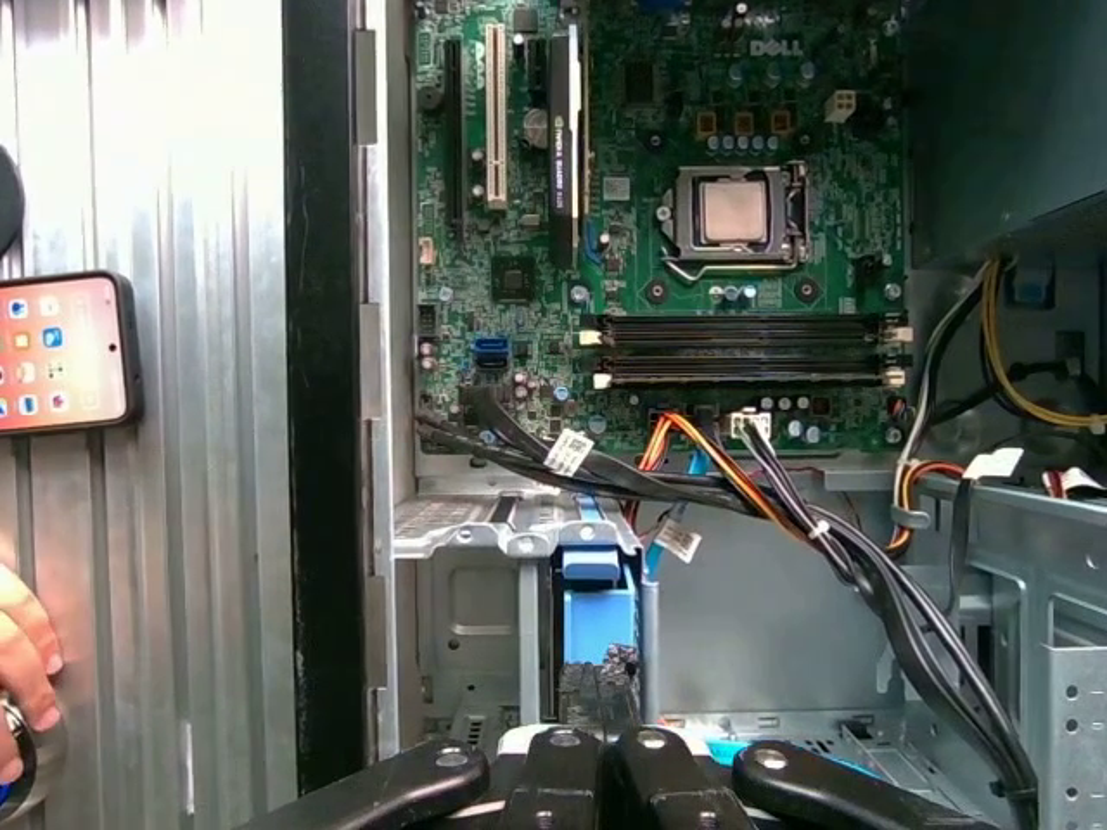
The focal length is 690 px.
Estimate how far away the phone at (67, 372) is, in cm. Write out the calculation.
Actual span ~ 7.7 cm
Endpoints: (59, 276), (72, 427)
Apparent span = sqrt((72 - 59)**2 + (427 - 276)**2) = 152 px
Distance = focal length * actual span / apparent span = 690 * 7.7 / 152 = 35.0 cm
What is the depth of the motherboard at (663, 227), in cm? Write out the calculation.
Actual span ~ 24.3 cm
Endpoints: (417, 227), (903, 227)
Apparent span = 903 - 417 = 486 px
Distance = focal length * actual span / apparent span = 690 * 24.3 / 486 = 34.5 cm
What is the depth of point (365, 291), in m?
0.189
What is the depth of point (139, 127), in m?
0.355
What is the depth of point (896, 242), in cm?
34.1
